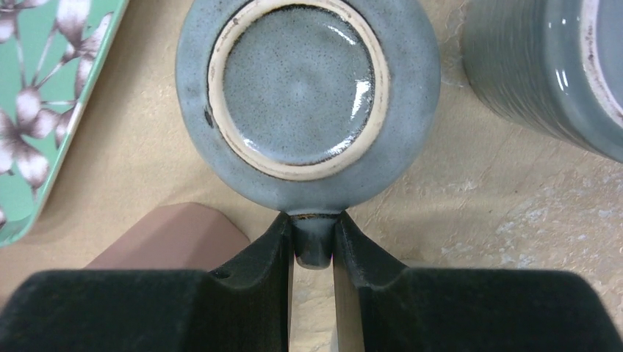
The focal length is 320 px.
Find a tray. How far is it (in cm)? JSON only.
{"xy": [57, 32], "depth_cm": 16.9}
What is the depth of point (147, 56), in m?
0.174
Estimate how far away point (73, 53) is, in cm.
17.1
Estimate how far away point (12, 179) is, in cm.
19.6
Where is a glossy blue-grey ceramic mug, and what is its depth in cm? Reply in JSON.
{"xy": [308, 73], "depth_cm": 9.1}
